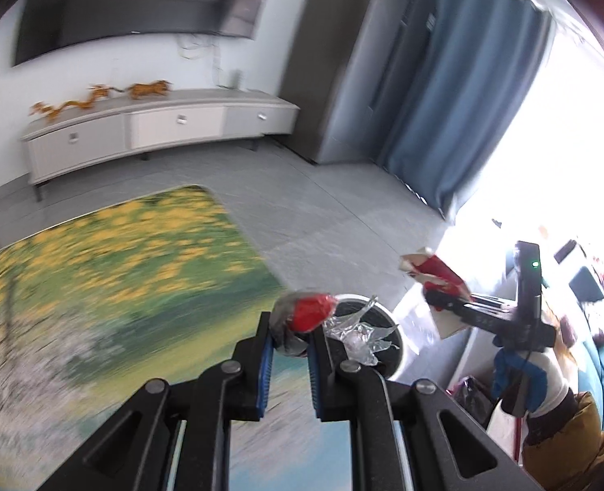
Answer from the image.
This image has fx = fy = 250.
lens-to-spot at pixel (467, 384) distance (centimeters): 54
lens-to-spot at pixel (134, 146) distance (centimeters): 107
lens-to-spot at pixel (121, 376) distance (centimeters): 17
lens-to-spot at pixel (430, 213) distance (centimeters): 187
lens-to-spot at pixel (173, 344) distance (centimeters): 22
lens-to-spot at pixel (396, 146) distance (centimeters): 204
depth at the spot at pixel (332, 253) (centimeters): 113
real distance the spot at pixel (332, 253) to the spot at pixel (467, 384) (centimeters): 79
